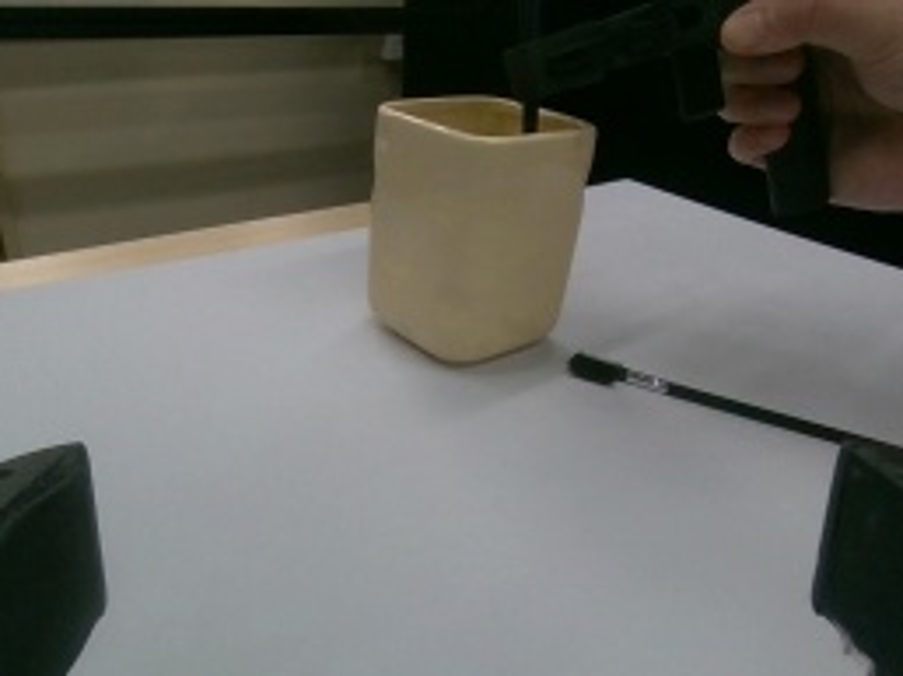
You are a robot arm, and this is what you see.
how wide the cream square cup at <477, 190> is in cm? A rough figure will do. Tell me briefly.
The estimated width of the cream square cup at <477, 190> is 10 cm.
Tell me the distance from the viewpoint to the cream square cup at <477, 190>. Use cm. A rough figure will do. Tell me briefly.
The range from the camera to the cream square cup at <477, 190> is 32 cm.
